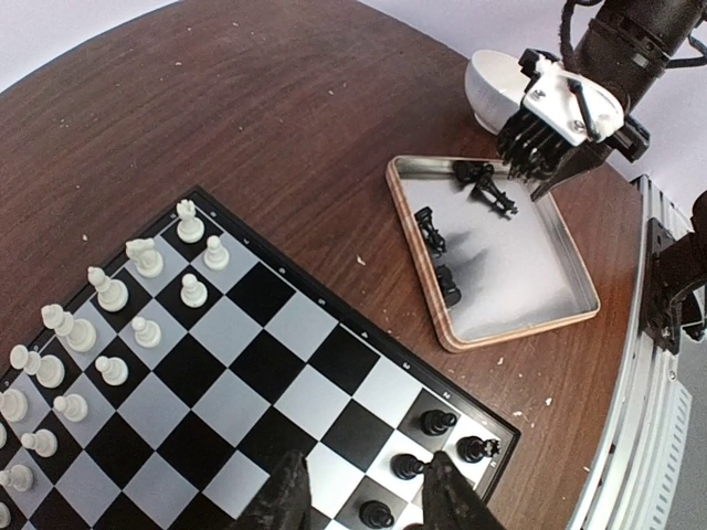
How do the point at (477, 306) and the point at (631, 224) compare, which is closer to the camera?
The point at (477, 306) is closest.
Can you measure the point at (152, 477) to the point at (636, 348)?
About 41.0 centimeters apart.
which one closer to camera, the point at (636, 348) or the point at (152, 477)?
Looks like the point at (152, 477).
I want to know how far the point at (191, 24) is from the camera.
Approximately 36.4 centimeters.
